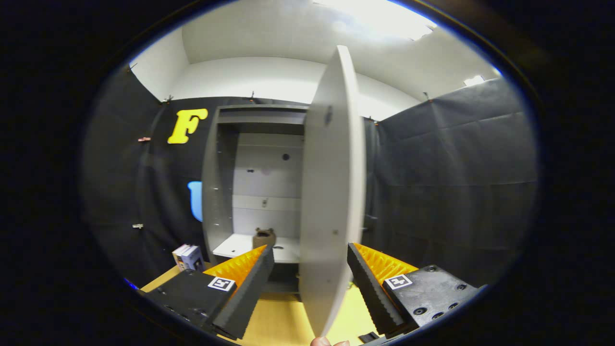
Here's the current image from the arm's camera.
Can you tell how far the white shelf at x=233, y=247 is from the camera? -> 0.517 m
Depth of the grey shoe cabinet at x=218, y=177 from the viewer? -> 0.557 m
If I'm looking through this camera, how far away is the brown shoe at x=264, y=237? -> 0.572 m
What's the depth of the spot at pixel x=405, y=169 in this frame? -> 0.862 m
